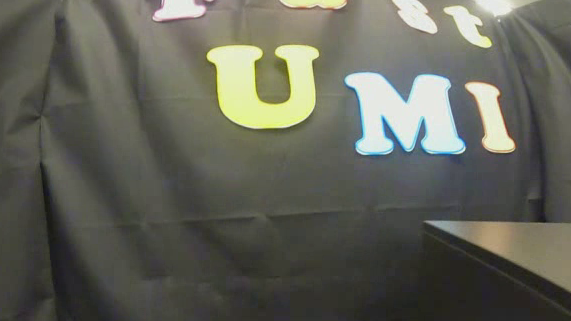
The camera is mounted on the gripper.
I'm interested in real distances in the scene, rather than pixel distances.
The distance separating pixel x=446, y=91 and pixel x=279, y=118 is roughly 574 mm.
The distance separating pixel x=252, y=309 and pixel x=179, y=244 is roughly 292 mm.
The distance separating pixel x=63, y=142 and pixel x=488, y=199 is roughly 1261 mm.
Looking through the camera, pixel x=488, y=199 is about 950 mm away.
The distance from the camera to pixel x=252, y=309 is 803 mm.
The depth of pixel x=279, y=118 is 924 mm.
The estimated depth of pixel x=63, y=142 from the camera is 683 mm.
